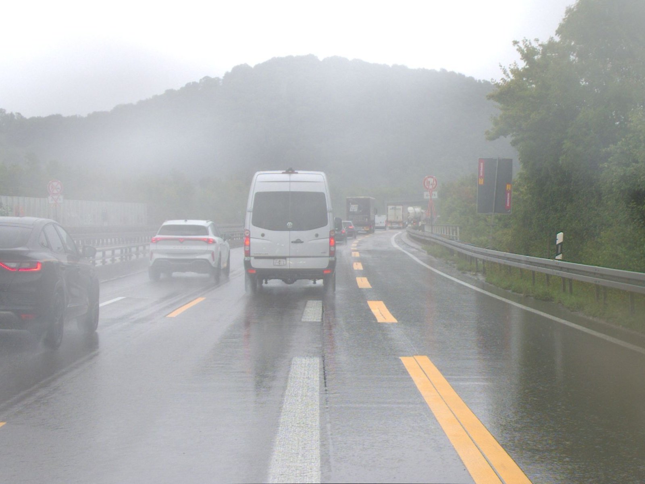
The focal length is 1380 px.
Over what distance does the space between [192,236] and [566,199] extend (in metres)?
22.6

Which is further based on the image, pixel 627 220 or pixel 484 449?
pixel 627 220

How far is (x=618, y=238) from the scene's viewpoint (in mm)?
37054

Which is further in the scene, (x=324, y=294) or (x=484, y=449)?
(x=324, y=294)

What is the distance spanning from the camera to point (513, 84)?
55.9 meters

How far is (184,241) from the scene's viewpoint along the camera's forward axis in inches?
1359

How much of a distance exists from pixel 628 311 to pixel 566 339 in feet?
18.7

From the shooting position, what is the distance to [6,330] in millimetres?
14674

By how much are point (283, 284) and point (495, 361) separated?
135 ft

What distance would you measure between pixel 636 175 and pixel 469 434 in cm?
3117

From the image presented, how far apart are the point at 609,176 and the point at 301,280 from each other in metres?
19.0

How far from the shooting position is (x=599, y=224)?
4384cm

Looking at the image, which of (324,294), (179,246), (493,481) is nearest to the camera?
(493,481)

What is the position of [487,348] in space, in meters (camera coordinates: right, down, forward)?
(8.16, 5.25, 68.41)

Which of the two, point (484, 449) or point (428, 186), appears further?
point (428, 186)

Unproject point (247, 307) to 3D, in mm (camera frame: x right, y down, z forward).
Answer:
(-1550, 1342, 28581)

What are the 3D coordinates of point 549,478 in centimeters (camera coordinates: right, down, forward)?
(131, 136, 796)

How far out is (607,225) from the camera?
43.5m

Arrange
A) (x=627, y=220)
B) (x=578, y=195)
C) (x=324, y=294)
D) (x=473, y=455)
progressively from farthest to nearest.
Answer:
(x=578, y=195) → (x=627, y=220) → (x=324, y=294) → (x=473, y=455)

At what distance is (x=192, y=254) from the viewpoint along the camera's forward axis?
3464cm

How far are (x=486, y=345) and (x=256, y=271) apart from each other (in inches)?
1626

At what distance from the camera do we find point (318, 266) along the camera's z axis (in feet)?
93.9

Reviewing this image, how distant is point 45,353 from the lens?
15039mm
